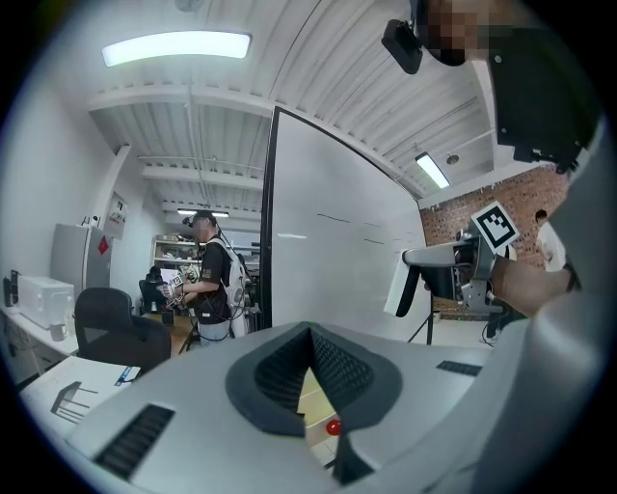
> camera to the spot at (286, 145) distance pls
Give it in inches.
14.2
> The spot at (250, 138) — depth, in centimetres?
169.1
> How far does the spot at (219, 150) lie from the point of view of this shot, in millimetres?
1812
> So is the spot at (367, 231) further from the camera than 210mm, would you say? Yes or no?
Yes.
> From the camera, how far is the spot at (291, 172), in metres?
0.353
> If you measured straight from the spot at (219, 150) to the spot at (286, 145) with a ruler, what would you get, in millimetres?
2300
